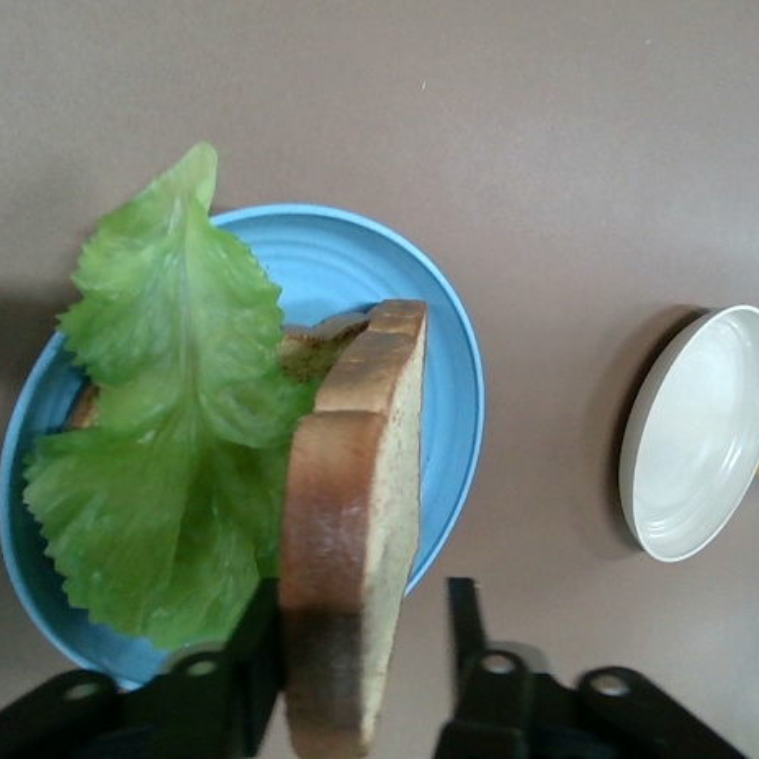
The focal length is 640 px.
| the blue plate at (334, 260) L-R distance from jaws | Left 1.9 centimetres. |
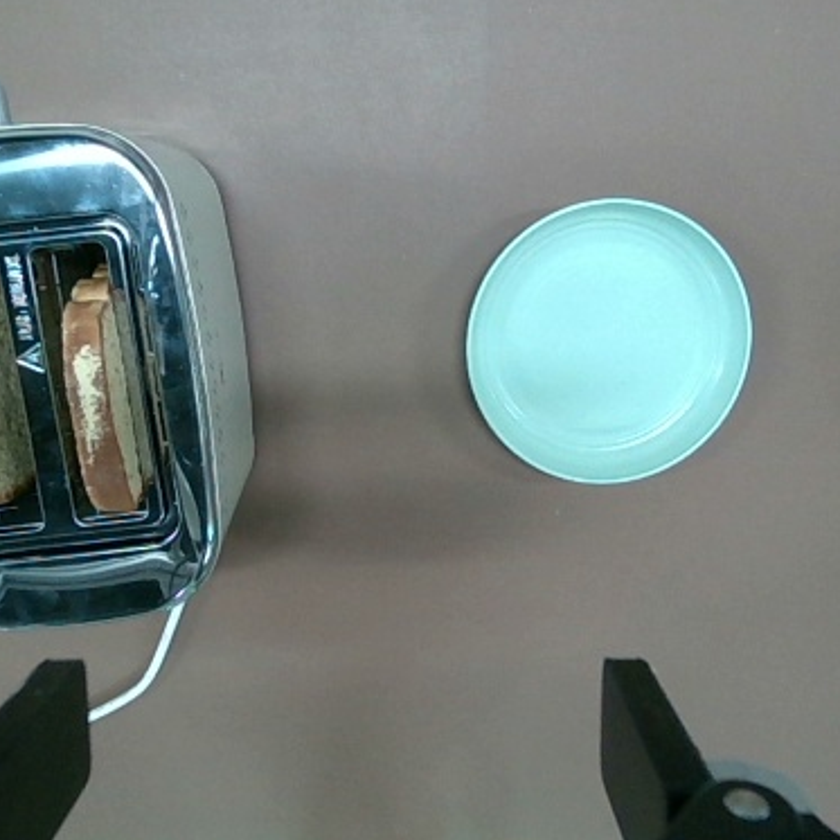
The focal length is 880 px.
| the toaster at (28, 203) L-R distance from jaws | Left 16.3 centimetres. |
